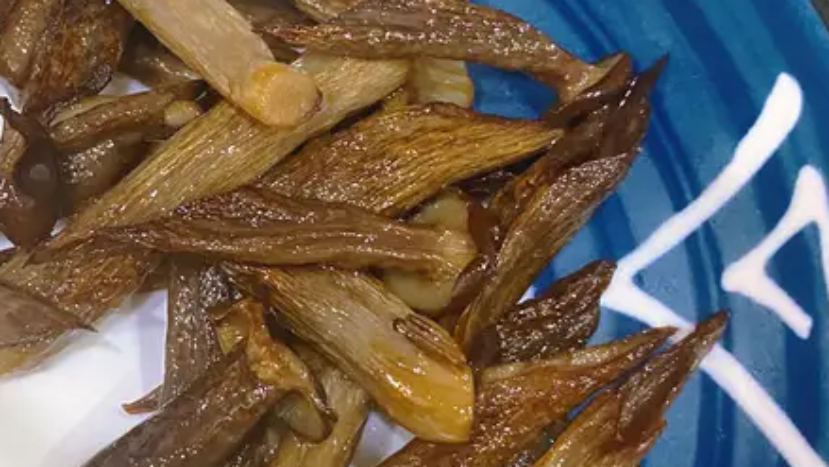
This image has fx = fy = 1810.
Straight-line distance, the stir-fried mushroom pile at (x=253, y=263) to the surface at (x=690, y=252): 7.2cm.
From the viewpoint of this photo, the stir-fried mushroom pile is 27.5cm away.
The surface at (x=693, y=17) has a depth from the camera of 30.2cm.
The browned mushroom piece at (x=304, y=233) is at a depth of 27.3cm.
The surface at (x=253, y=267) lies at a distance from the browned mushroom piece at (x=304, y=233) of about 1.0cm.
